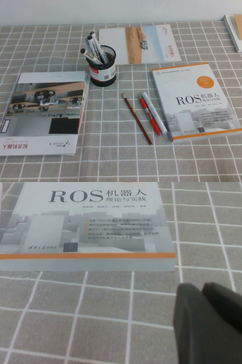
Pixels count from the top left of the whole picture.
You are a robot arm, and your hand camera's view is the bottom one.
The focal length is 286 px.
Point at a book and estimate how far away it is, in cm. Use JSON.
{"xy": [82, 207], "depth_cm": 35.9}
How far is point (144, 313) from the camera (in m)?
0.26
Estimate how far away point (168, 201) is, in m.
0.39
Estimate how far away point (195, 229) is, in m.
0.34
